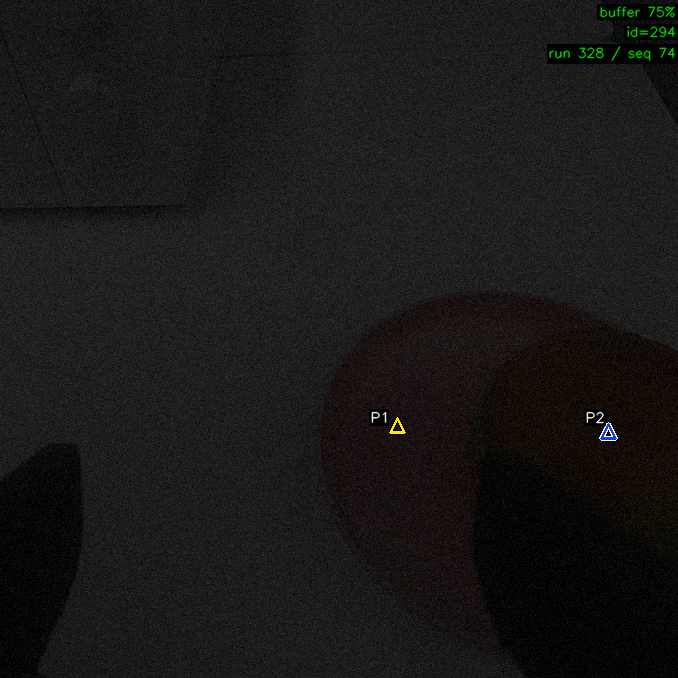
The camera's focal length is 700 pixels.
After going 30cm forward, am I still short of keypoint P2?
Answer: No
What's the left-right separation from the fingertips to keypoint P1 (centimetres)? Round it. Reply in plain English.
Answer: Roughly 7cm right for keypoint P1.
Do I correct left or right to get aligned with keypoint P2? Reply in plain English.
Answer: I'm going with right.
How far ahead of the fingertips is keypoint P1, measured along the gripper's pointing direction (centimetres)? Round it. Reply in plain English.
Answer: Around 25cm to go.
